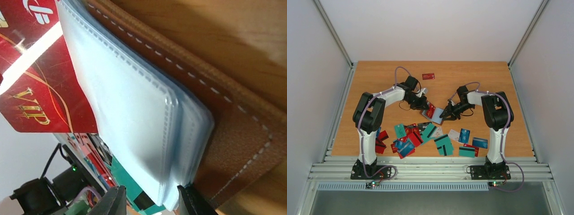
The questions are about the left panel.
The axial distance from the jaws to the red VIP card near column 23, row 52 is 0.025 meters.
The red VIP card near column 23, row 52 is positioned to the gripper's left.
